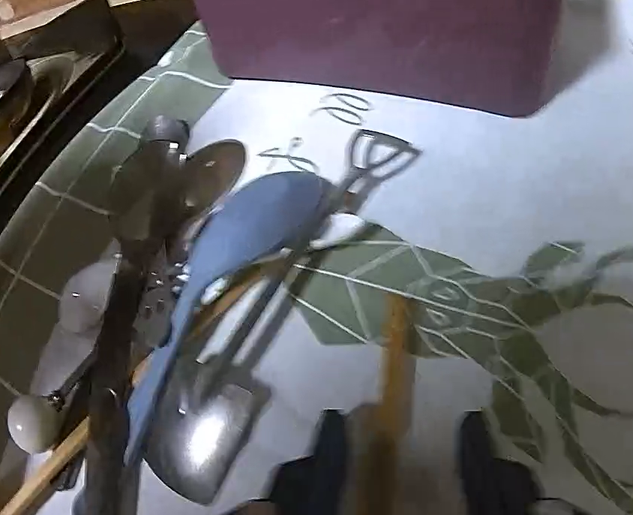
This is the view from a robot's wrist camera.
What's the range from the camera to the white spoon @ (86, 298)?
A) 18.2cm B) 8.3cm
A

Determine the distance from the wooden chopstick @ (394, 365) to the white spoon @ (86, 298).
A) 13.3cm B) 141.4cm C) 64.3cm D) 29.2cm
A

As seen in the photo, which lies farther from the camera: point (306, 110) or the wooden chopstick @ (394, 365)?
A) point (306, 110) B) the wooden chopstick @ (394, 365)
A

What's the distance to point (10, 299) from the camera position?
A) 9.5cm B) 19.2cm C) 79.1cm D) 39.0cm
B

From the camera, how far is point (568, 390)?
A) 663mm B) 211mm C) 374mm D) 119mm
D

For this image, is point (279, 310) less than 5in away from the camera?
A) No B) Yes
A

